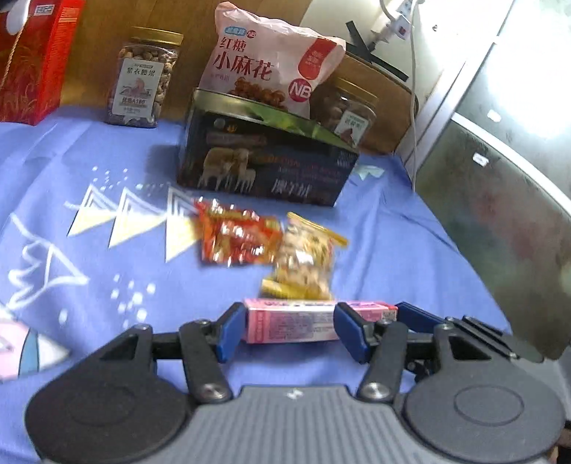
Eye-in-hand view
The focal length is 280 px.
additional distance the pink snack bag at (269,65) beyond the point at (244,146) (centimetres): 12.4
the blue cloth at (398,228) z distance from camera (centimetres): 39.7
direct distance the dark box at (266,165)–the pink snack bag at (269,65) (centimetres): 21.9
measured depth of the dark box at (266,165) (centimetres): 27.9
